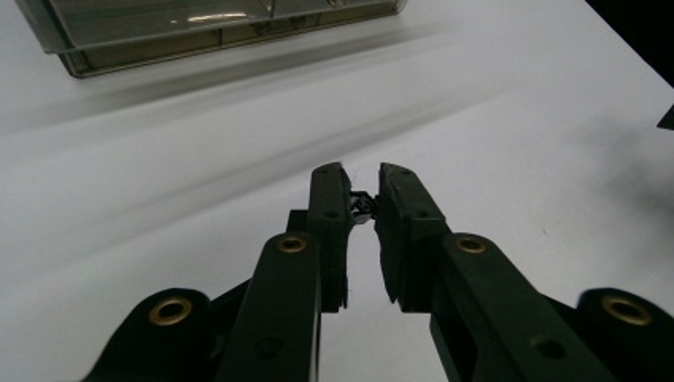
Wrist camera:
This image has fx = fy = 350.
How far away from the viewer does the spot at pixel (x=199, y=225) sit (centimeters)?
16.5 centimeters
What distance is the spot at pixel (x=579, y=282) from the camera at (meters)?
0.218 meters
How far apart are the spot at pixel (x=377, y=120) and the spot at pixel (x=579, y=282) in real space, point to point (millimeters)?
166 millimeters
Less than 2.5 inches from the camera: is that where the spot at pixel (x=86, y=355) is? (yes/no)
no
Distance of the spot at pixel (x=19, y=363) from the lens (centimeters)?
12.7 centimeters
